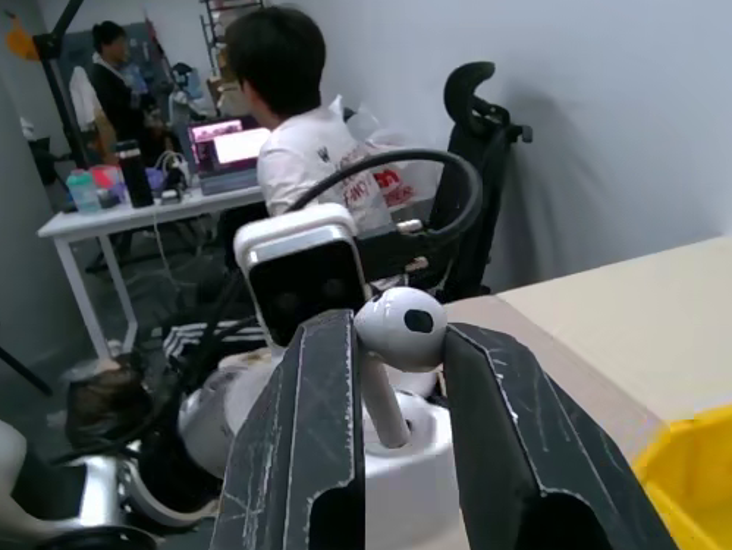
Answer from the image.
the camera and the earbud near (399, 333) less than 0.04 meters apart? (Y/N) N.
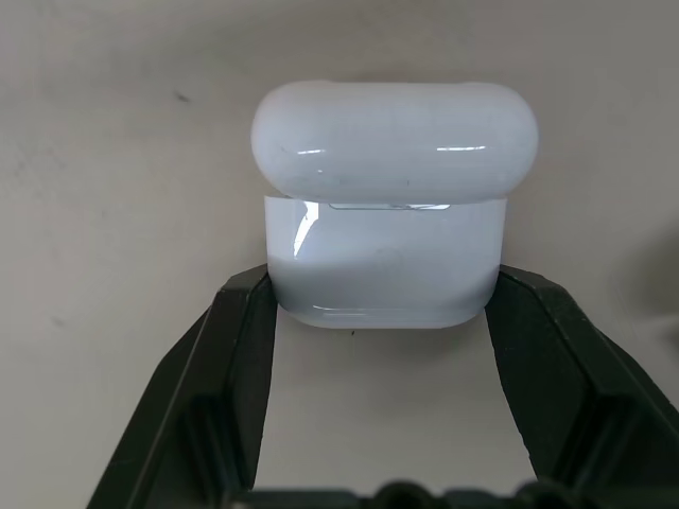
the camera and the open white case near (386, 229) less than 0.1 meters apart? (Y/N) Y.
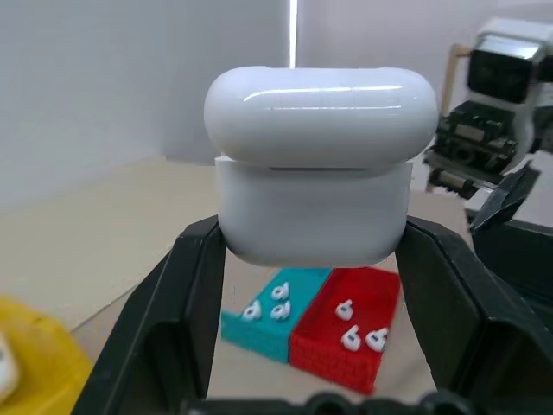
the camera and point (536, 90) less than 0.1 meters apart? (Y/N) N.
